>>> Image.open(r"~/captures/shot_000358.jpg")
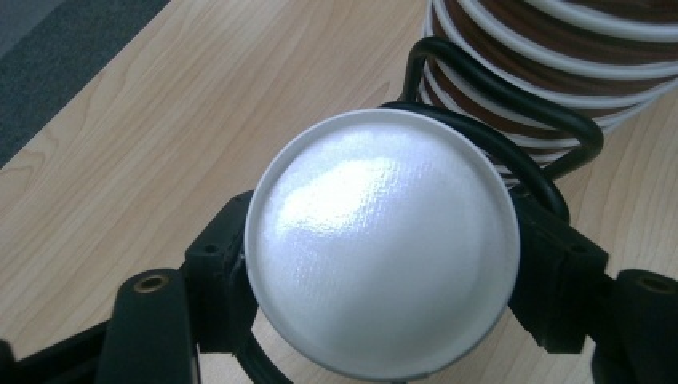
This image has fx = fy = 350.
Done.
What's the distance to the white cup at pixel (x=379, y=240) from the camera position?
About 72 mm.

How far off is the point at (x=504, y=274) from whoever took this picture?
69 mm from the camera.

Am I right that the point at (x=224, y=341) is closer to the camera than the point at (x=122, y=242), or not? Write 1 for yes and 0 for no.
1

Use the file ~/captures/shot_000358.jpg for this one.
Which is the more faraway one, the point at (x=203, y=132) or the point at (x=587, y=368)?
My answer is the point at (x=203, y=132).

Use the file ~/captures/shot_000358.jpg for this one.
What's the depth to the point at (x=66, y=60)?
It's 954 mm away.

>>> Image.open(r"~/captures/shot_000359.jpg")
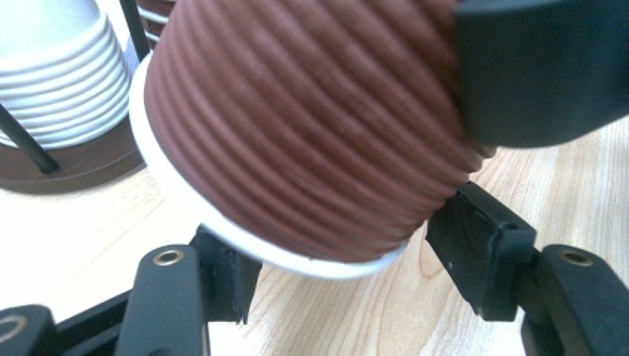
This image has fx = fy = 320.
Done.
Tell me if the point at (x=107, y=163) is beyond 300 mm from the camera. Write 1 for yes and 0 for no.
0

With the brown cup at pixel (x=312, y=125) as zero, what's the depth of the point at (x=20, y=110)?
94 mm behind.

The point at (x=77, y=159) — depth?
Roughly 161 mm.

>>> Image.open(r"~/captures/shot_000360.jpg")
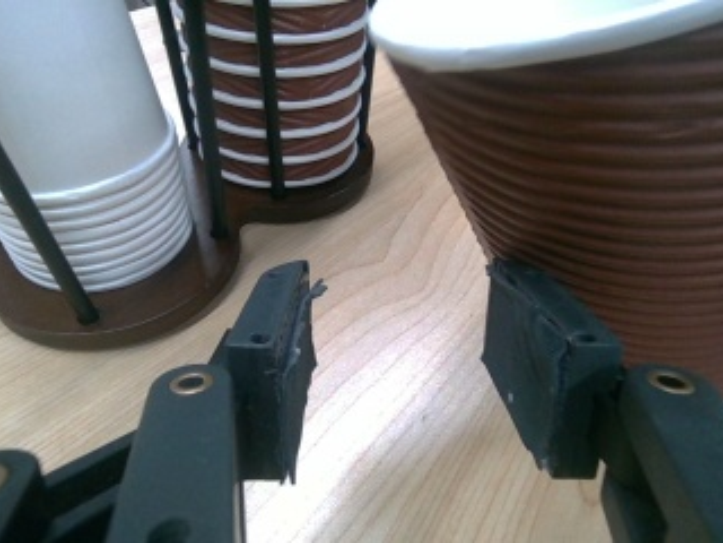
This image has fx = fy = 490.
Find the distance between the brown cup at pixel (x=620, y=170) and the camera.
Depth: 75 mm.

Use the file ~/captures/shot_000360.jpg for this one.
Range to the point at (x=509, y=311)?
It's roughly 88 mm from the lens.

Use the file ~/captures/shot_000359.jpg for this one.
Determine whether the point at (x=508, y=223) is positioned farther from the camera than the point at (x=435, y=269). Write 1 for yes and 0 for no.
0

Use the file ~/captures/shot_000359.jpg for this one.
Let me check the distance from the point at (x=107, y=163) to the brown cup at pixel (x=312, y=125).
About 153 mm.

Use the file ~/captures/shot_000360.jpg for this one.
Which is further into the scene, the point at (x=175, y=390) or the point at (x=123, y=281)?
The point at (x=123, y=281), by depth.

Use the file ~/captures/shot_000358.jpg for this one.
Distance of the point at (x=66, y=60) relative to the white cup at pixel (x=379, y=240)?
Roughly 1228 mm in a straight line.

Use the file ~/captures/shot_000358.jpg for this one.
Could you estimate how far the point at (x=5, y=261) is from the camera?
I'd estimate 227 mm.

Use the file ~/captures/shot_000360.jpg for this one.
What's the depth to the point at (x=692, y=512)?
Somewhere near 49 mm.

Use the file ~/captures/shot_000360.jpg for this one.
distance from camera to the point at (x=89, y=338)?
It's roughly 181 mm from the lens.

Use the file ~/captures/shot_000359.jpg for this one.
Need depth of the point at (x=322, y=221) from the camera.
Looks like 61 mm.

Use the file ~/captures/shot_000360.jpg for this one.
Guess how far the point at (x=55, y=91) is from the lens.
The camera is 143 mm from the point at (x=55, y=91).

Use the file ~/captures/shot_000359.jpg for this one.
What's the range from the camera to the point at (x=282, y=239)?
That's 62 mm.

